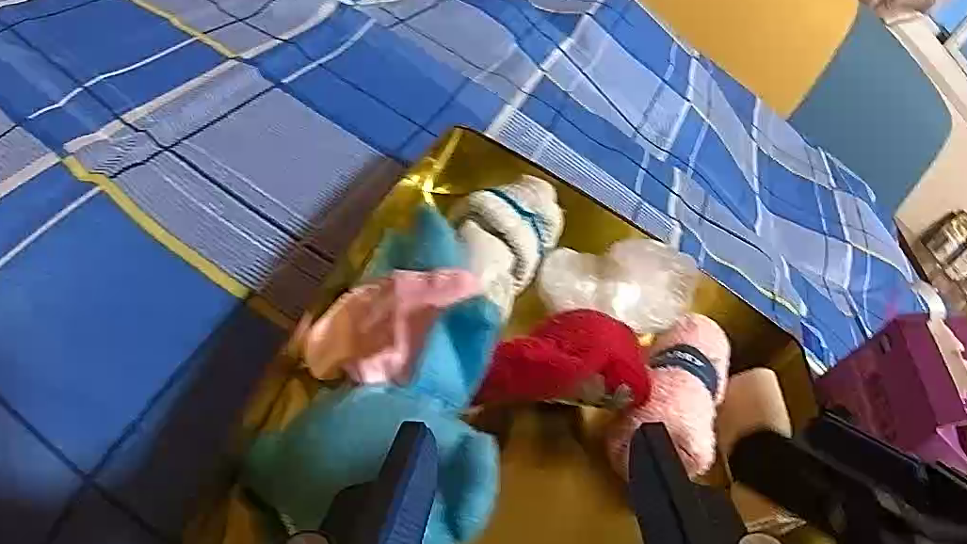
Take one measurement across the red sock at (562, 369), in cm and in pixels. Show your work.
Real size ≈ 4.0 cm
Opposite edges: (562, 312), (562, 403)
Size in pixels = 403 − 312 = 91 px
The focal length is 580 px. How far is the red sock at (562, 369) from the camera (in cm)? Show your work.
Depth = focal length × real size ÷ size in pixels = 580 × 4.0 ÷ 91 = 25.5 cm
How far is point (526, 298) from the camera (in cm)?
30.4
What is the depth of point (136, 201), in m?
0.224
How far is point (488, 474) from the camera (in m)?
0.157
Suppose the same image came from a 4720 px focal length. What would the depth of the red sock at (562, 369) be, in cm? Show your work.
Depth = focal length × real size ÷ size in pixels = 4720 × 4.0 ÷ 91 = 207.5 cm
